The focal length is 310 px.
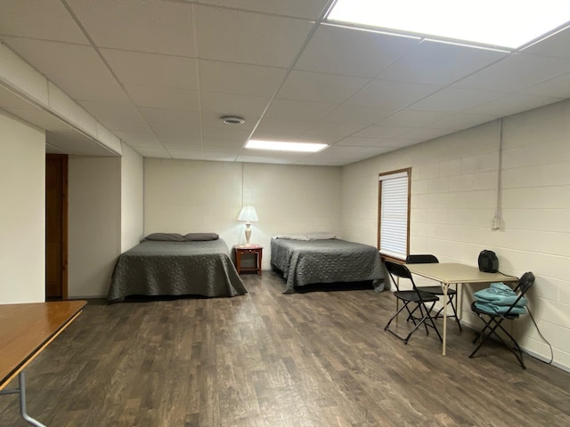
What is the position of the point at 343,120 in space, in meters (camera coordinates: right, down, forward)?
(0.63, -1.00, 3.35)

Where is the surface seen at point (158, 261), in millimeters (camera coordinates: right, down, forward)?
(-1797, 675, 4410)

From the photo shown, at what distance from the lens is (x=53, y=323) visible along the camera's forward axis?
156 centimetres

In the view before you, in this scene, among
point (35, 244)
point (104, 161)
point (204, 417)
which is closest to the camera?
point (204, 417)

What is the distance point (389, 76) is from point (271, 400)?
243cm

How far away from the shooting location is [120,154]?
4406 mm

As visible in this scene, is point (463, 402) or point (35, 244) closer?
point (463, 402)

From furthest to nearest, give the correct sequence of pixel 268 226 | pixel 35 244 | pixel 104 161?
pixel 268 226, pixel 104 161, pixel 35 244

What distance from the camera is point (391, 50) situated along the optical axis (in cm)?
187

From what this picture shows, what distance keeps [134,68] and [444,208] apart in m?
3.68

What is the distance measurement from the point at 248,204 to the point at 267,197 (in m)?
0.43

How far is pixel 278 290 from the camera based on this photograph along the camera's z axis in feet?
16.7

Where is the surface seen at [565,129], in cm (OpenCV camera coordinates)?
(238, -71, 263)

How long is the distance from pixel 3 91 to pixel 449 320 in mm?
4678

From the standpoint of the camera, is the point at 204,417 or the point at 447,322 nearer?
the point at 204,417

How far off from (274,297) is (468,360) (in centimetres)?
262

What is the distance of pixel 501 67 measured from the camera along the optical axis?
2.07m

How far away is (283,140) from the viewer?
172 inches

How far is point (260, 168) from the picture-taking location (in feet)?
21.9

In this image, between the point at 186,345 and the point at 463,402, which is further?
the point at 186,345

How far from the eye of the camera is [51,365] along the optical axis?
2.58 metres

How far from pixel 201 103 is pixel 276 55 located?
1.14m

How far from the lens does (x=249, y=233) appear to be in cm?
641
